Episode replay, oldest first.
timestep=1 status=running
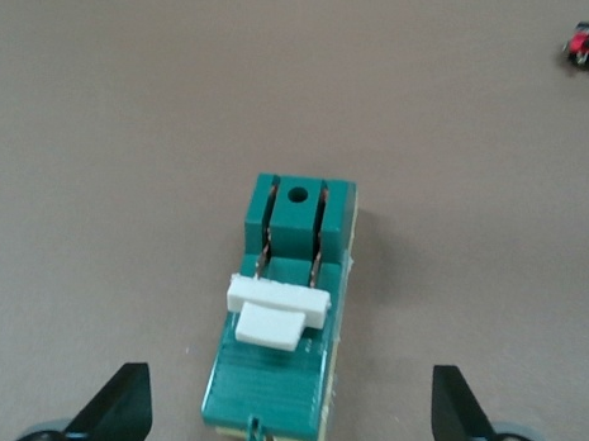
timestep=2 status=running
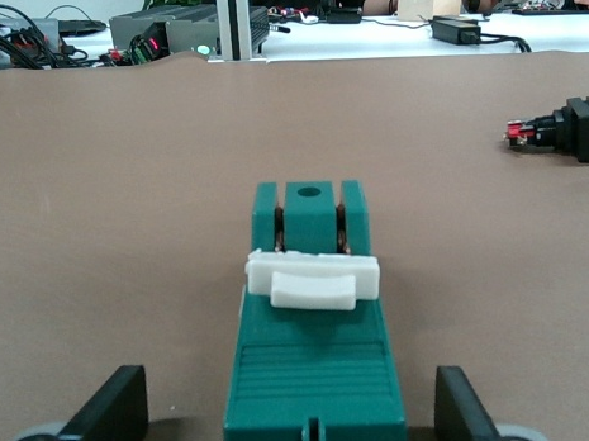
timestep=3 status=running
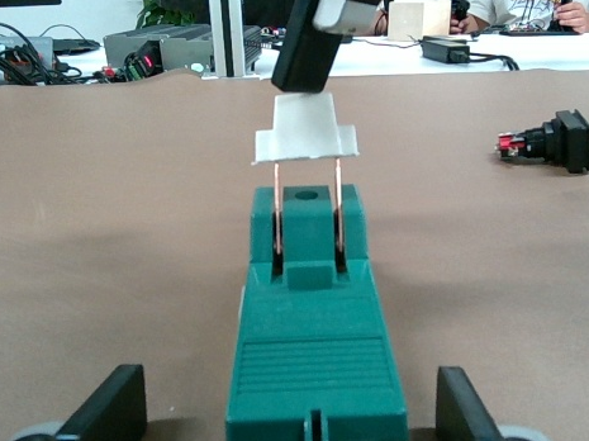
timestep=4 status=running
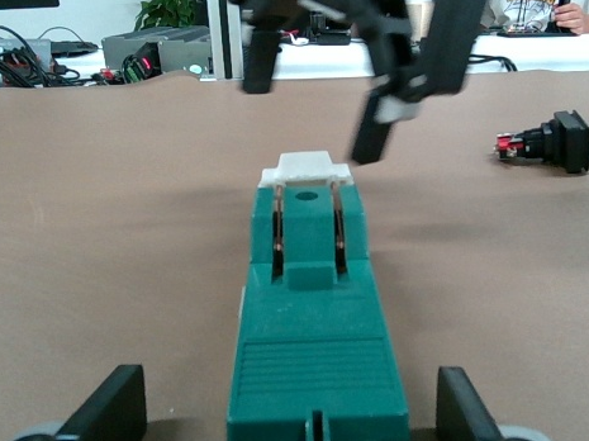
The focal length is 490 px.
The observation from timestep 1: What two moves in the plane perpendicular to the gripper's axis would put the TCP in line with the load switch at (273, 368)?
Left: 0.8 centimetres; up: 0.1 centimetres.
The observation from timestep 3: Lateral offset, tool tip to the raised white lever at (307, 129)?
Right: 0.4 centimetres.
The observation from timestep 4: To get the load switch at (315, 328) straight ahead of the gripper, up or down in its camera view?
Up.
